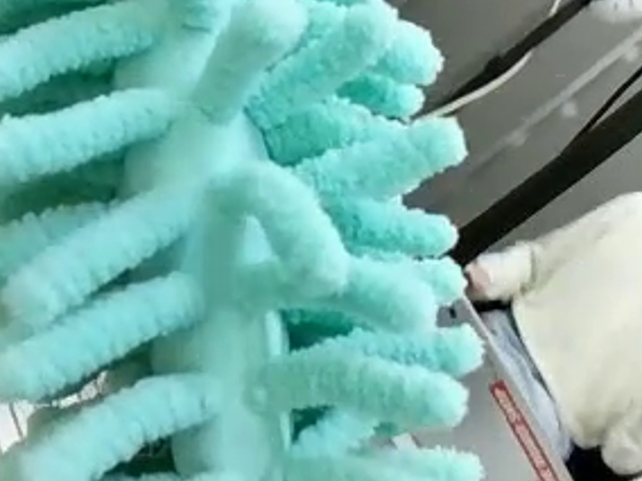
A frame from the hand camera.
depth separation the surface at (541, 348) to the surface at (566, 37) ... 66 cm
distance between the surface at (195, 344) and the surface at (464, 448) ... 90 cm
the surface at (464, 448) vs the surface at (371, 163) nearer camera ... the surface at (371, 163)
depth reading for the surface at (252, 50) ... 10 cm
depth reading for the surface at (195, 344) ... 11 cm
distance from camera to the surface at (154, 351) ... 11 cm
